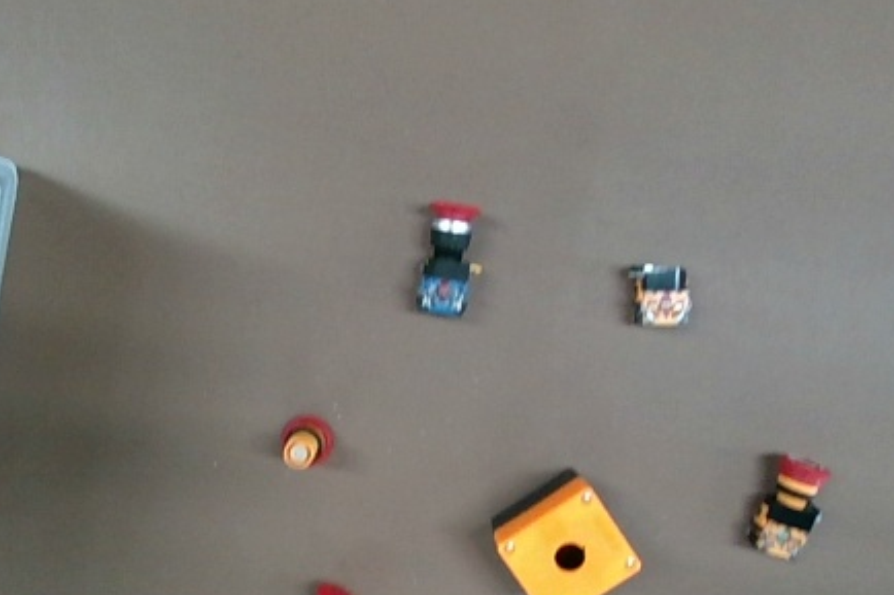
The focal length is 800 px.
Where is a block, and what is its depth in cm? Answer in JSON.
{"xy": [563, 546], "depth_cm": 56.2}
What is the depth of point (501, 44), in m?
0.567
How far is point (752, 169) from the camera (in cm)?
58.3
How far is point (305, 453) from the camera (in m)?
0.569
